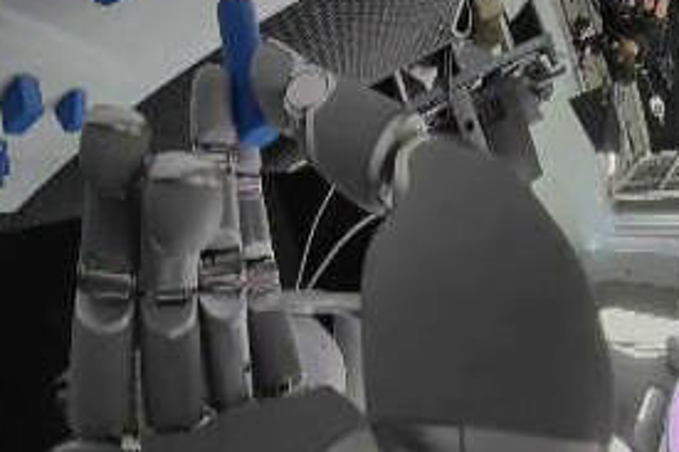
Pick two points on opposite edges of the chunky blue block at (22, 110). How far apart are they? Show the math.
Physical size ≈ 2.2 cm
Edge pixels: (22, 75), (22, 132)
Apparent size = 132 − 75 = 57 px
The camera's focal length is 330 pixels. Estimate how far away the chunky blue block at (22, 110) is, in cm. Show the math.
Distance = focal length × physical size ÷ apparent size = 330 × 2.2 ÷ 57 = 12.7 cm
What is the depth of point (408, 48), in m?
0.480
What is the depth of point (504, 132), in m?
1.165
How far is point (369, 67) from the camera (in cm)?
49.5
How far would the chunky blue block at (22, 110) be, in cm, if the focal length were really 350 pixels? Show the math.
Distance = focal length × physical size ÷ apparent size = 350 × 2.2 ÷ 57 = 13.5 cm
